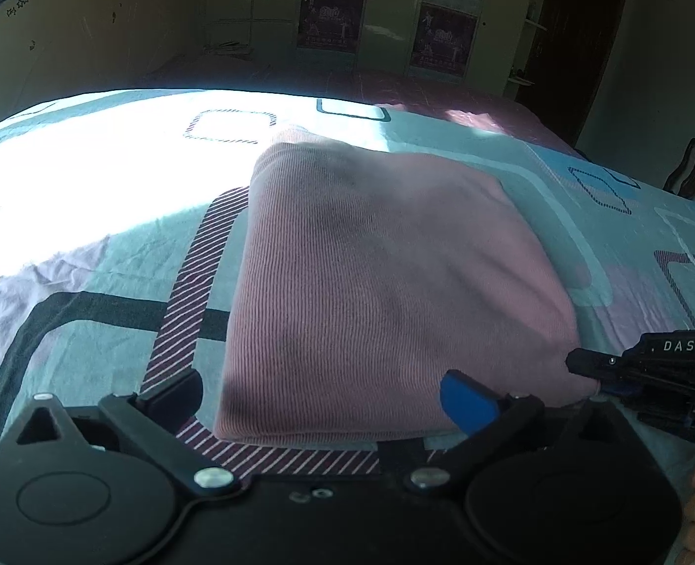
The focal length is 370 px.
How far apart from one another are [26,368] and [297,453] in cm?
16.5

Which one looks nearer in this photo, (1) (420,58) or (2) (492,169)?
(2) (492,169)

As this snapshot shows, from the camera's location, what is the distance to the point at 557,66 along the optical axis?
2.420 metres

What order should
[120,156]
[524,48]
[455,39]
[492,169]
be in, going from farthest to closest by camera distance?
[524,48], [455,39], [492,169], [120,156]

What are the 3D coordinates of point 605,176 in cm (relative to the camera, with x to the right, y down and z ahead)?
(49.2, -19.9, 54.9)

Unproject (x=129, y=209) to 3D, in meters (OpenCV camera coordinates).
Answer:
(-0.179, -0.061, 0.262)

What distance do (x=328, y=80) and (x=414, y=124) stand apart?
127.8 cm

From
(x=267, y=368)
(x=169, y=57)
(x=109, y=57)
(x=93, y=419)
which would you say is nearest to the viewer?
(x=93, y=419)

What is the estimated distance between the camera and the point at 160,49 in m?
1.281

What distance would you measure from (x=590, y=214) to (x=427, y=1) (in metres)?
2.212

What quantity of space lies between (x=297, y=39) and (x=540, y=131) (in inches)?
62.88

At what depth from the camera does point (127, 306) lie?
0.650ft

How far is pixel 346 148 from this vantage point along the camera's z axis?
289 mm

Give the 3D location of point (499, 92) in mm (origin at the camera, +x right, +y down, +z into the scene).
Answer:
(1125, -1380, 2260)

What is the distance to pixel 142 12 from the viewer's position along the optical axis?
1016 mm

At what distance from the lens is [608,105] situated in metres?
2.496

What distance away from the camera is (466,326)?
0.184 m

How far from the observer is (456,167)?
31.6 centimetres

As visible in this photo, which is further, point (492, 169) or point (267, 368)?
point (492, 169)

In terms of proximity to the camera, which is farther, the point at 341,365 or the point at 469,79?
the point at 469,79

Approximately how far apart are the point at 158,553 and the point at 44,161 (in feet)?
1.445

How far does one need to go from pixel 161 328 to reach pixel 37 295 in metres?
0.102

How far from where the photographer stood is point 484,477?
5.8 centimetres
